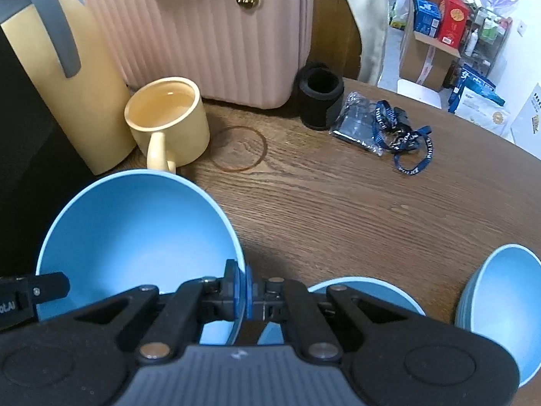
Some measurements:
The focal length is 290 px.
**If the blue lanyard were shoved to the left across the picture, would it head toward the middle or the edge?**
the middle

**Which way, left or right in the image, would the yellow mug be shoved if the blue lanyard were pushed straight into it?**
left

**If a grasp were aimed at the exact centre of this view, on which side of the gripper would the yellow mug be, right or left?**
left

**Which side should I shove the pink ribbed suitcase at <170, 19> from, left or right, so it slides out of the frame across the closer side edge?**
right

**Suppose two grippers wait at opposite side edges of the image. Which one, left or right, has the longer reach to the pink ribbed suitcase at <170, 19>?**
right

